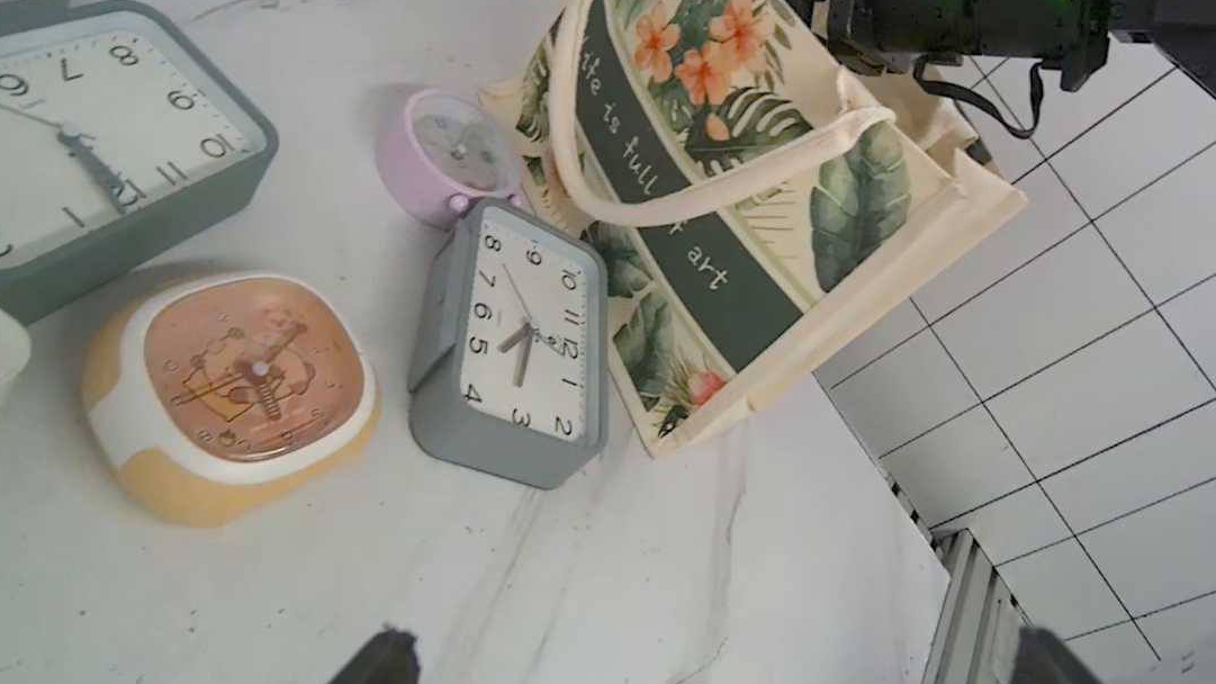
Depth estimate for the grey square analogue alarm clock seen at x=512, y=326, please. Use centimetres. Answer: 42.5 centimetres
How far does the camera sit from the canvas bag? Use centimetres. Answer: 38.8 centimetres
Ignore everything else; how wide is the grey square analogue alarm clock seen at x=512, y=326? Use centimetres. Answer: 11.0 centimetres
